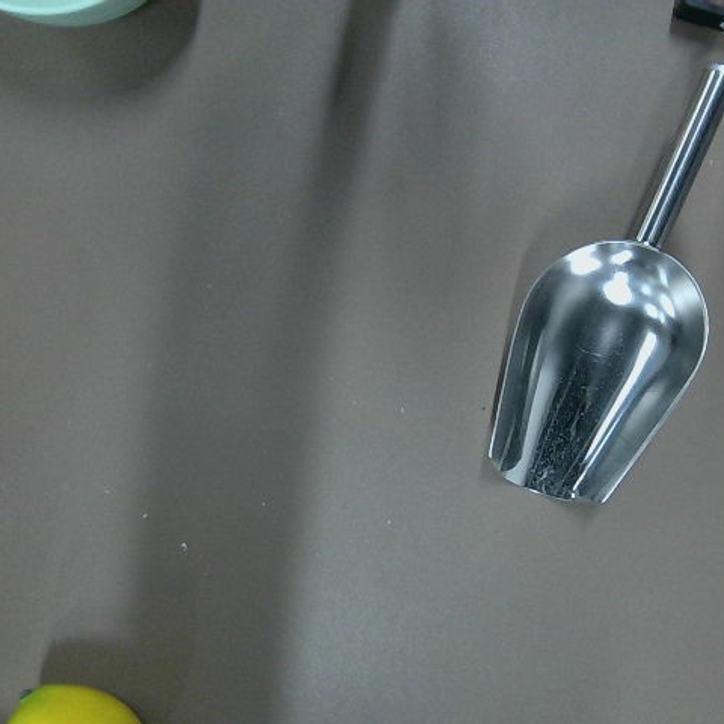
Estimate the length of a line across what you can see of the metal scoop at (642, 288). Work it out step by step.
Actual size ~ 7.8 cm
Edges: (581, 247), (706, 332)
Size in pixels = sqrt((706 - 581)**2 + (332 - 247)**2) = 151 px
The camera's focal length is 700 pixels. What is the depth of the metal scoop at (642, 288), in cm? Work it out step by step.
Distance from the camera = focal length * actual size / size in pixels = 700 * 7.8 / 151 = 36.2 cm
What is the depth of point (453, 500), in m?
0.40
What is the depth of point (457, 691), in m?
0.40
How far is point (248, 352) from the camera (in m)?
0.38
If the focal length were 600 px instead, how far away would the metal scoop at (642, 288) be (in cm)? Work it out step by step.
Distance from the camera = focal length * actual size / size in pixels = 600 * 7.8 / 151 = 31.0 cm
